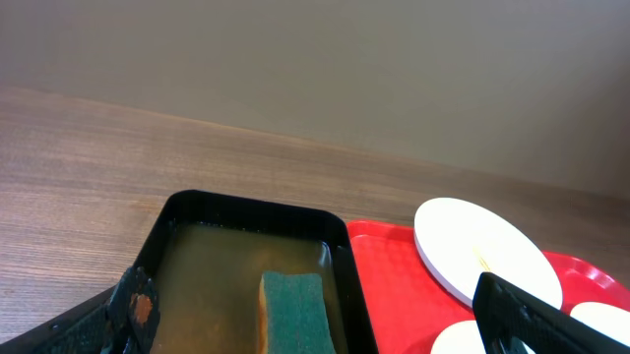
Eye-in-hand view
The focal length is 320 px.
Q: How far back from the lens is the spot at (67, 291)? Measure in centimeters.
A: 25.3 centimeters.
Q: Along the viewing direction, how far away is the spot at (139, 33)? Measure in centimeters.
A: 50.2 centimeters.
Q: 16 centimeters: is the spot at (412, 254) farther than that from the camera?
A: Yes.
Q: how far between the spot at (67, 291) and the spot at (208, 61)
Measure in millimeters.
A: 403 millimeters.
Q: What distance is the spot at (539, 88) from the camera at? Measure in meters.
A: 0.622 meters.
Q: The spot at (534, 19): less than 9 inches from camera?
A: No.
